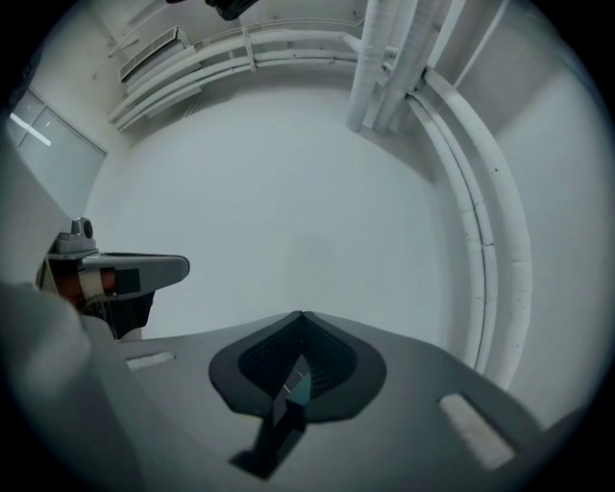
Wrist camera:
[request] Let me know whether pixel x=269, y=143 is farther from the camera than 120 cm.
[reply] No
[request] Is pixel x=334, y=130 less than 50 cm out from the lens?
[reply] No
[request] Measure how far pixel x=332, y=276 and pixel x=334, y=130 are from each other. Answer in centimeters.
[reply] 89.6 cm
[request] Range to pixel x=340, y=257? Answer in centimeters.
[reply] 65.9 cm
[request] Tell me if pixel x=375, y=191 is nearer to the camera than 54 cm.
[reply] No
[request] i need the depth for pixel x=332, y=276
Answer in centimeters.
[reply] 64.6 cm
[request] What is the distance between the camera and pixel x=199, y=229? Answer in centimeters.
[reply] 68.0 cm
